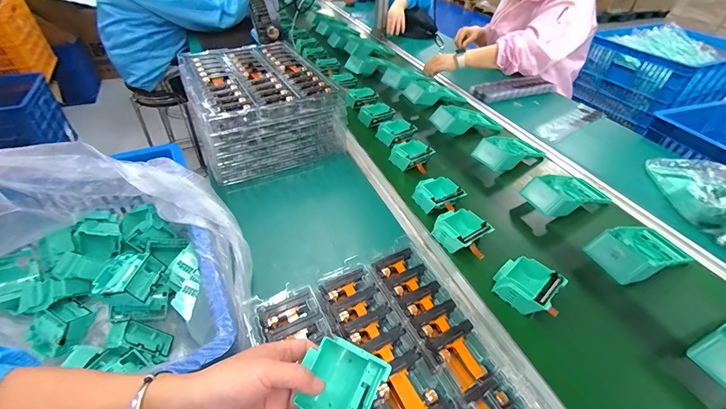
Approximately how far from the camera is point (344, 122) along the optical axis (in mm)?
712

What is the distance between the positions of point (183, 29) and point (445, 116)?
1207 mm

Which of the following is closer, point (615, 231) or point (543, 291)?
point (543, 291)

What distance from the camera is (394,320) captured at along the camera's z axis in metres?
0.424

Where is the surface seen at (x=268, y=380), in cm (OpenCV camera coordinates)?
(-8.0, 14.8, 28.1)

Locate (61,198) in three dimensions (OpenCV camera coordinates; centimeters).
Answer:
(-51.7, -1.0, 57.1)

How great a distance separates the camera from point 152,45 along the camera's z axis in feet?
4.489

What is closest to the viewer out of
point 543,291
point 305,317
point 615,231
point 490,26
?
point 305,317

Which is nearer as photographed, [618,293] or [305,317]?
[305,317]

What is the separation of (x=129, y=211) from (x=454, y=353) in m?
0.655

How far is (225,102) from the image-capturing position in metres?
0.639

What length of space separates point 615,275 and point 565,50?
0.866 metres

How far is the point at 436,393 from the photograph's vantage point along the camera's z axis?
14.20 inches

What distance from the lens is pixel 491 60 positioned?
1072mm

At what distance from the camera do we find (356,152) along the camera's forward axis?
2.466 feet

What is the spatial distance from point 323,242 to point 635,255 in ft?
1.615

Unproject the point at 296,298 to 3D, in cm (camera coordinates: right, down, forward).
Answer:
(-8.9, 12.5, 44.4)

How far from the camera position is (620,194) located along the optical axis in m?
0.732

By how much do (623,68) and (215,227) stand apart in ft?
6.211

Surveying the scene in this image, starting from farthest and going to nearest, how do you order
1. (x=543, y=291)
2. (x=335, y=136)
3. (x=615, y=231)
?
(x=335, y=136)
(x=615, y=231)
(x=543, y=291)

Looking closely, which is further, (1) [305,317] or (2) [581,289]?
(2) [581,289]

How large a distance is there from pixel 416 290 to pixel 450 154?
1.451 feet

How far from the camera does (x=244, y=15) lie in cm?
140.6
